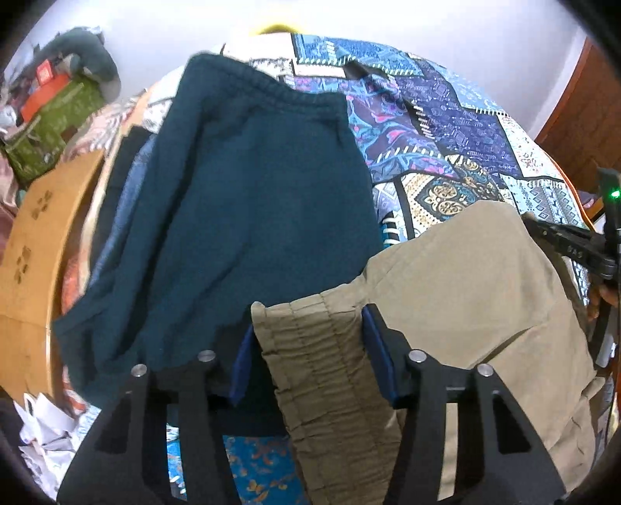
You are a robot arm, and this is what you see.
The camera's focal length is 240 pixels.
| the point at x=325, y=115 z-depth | 20.3 cm |
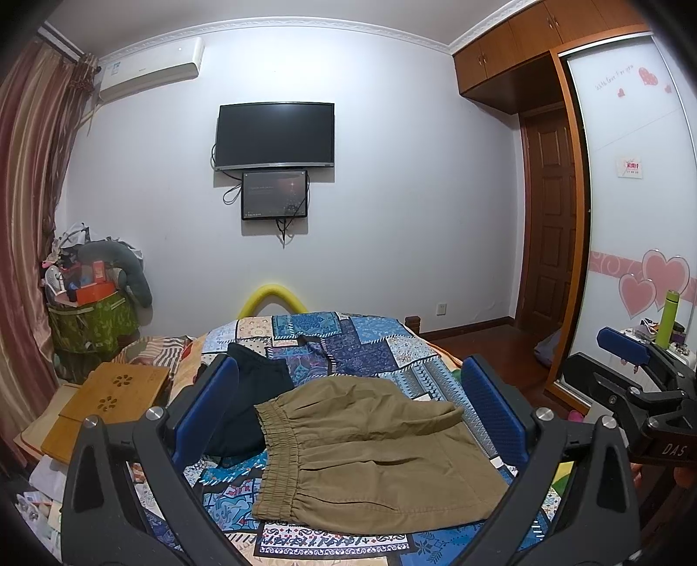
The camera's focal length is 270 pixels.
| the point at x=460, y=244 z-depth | 196.7 cm |
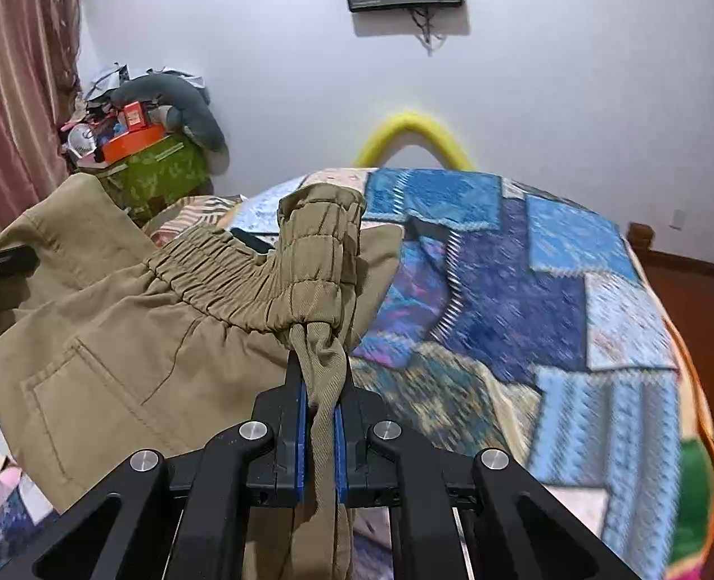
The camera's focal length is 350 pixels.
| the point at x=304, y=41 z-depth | 110.6 cm |
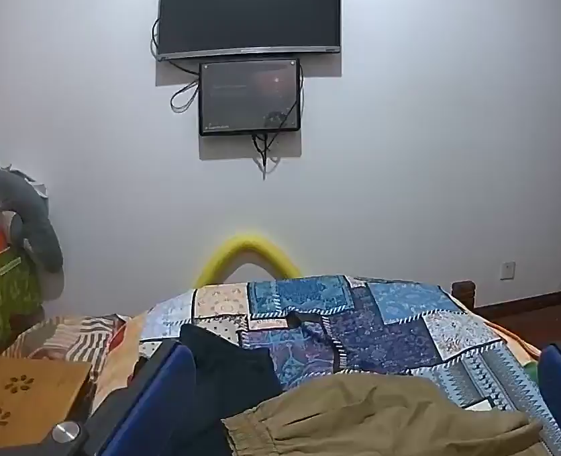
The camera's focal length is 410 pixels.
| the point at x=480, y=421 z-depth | 47.8 cm |
